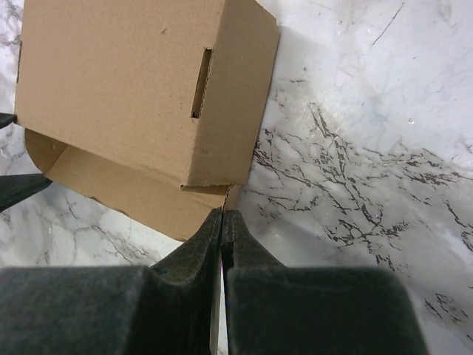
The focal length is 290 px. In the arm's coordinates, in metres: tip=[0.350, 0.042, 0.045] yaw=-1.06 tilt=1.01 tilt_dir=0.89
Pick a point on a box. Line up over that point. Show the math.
Box: pixel (142, 94)
Spot straight below the gripper: (252, 209)
Error right in the image ~ -0.029 m
Error up in the image ~ 0.060 m
Image right, in the arm's axes = (cos(yaw), sin(yaw)) = (cos(-1.06), sin(-1.06)) = (0.489, -0.872)
Image up, in the arm's axes = (-sin(yaw), cos(yaw)) = (0.872, 0.489)
Move = error right * image right + error up * image up = -0.029 * (0.489, -0.872) + 0.060 * (0.872, 0.489) = (0.038, 0.055) m
New position = tip + move = (0.350, 0.042) + (0.038, 0.055) = (0.388, 0.097) m
Length of the move = sqrt(0.038**2 + 0.055**2) = 0.067 m
Lined up to begin with (within 0.02 m)? 0.067 >= 0.02, so no
